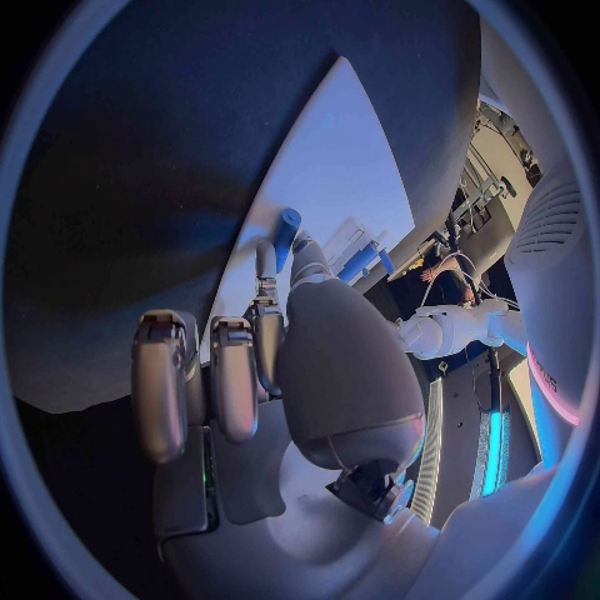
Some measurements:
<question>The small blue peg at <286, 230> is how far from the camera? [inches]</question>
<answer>~4.5 in</answer>
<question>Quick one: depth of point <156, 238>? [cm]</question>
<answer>~7.7 cm</answer>
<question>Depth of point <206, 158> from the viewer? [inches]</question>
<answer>~2.5 in</answer>
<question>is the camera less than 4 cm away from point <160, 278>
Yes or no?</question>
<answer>no</answer>
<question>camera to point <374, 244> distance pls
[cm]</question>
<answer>~19.9 cm</answer>
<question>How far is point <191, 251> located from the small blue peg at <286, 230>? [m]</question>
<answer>~0.068 m</answer>
